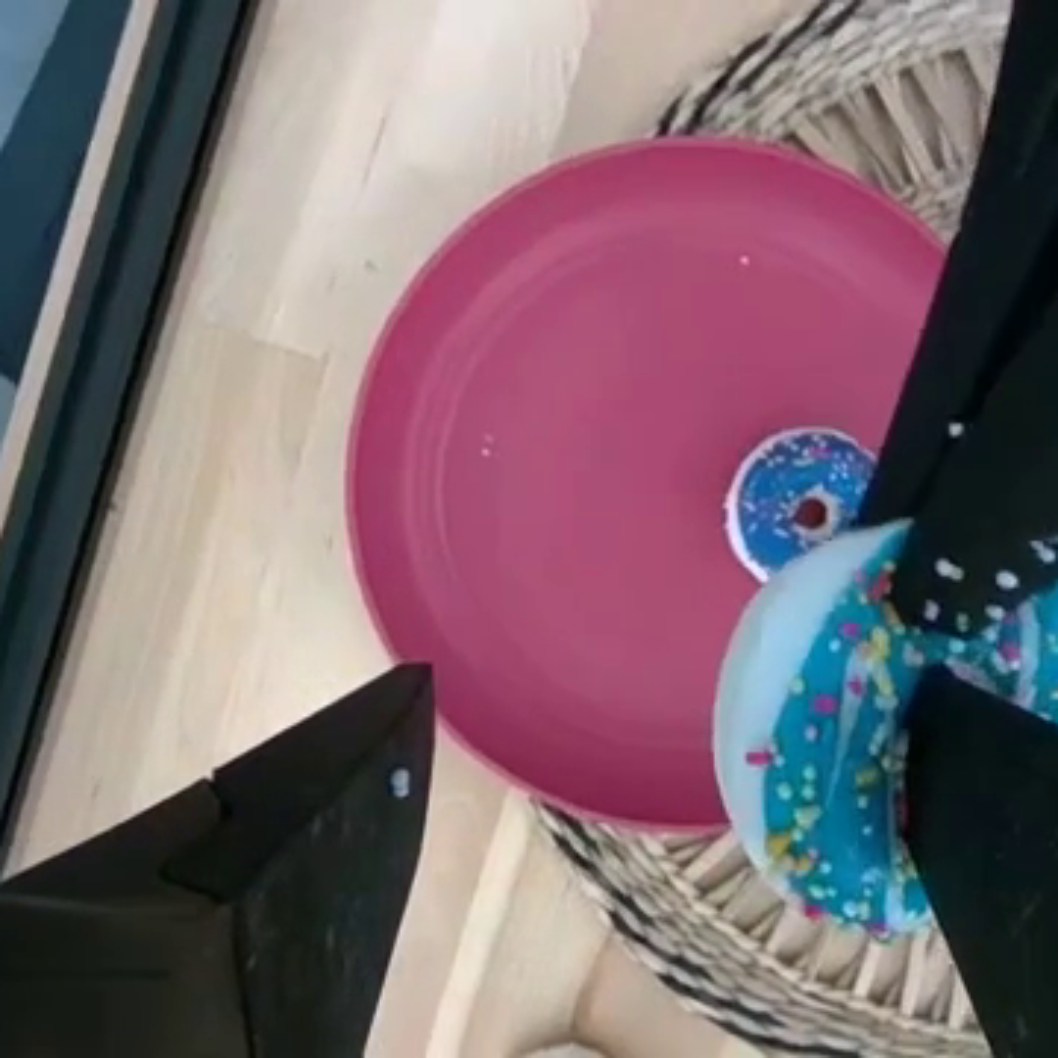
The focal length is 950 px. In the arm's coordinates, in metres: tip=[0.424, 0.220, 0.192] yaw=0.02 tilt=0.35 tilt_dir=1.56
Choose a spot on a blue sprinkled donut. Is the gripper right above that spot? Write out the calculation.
Blue sprinkled donut: at (836, 747)
Where the gripper would land: (611, 605)
Error right in the image ≈ 0.017 m
Error up in the image ≈ -0.003 m
Image right, in the arm's axes = (cos(yaw), sin(yaw)) = (cos(0.02), sin(0.02)) = (1.000, 0.020)
Image up, in the arm's axes = (-sin(yaw), cos(yaw)) = (-0.020, 1.000)
Move = error right × image right + error up × image up = 0.017 × (1.000, 0.020) + (-0.003) × (-0.020, 1.000) = (0.017, -0.003) m
Target = tip + move = (0.424, 0.220) + (0.017, -0.003) = (0.441, 0.217) m
Distance to move = √(0.017² + (-0.003)²) = 0.017 m
Lined up (within 0.02 m)? 0.017 < 0.02, so yes
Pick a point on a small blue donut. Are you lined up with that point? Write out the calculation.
Small blue donut: at (806, 501)
Where the gripper would land: (611, 605)
Error right in the image ≈ 0.057 m
Error up in the image ≈ 0.031 m
Image right, in the arm's axes = (cos(yaw), sin(yaw)) = (cos(0.02), sin(0.02)) = (1.000, 0.020)
Image up, in the arm's axes = (-sin(yaw), cos(yaw)) = (-0.020, 1.000)
Move = error right × image right + error up × image up = 0.057 × (1.000, 0.020) + 0.031 × (-0.020, 1.000) = (0.056, 0.032) m
Target = tip + move = (0.424, 0.220) + (0.056, 0.032) = (0.480, 0.252) m
Distance to move = √(0.056² + 0.032²) = 0.064 m
Lined up (within 0.02 m)? 0.064 ≥ 0.02, so no
